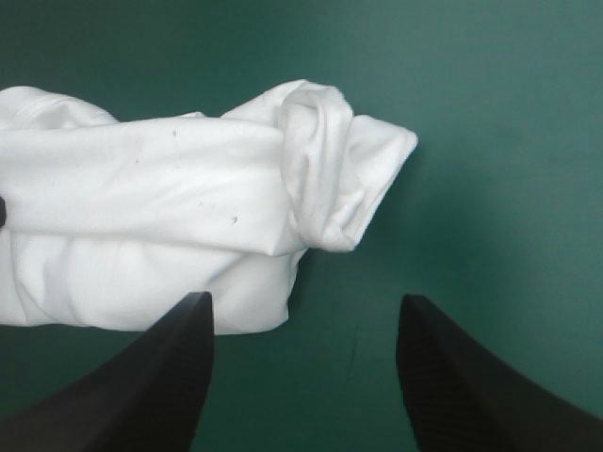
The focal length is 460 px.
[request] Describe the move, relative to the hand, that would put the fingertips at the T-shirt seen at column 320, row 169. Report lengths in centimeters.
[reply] 0.6 cm right, 2.7 cm up and 5.4 cm forward in the gripper frame.
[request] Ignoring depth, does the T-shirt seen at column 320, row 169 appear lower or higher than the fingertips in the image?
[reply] In the image, the T-shirt seen at column 320, row 169 appears higher than the fingertips.
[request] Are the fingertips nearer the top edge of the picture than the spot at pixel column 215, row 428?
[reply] Yes.
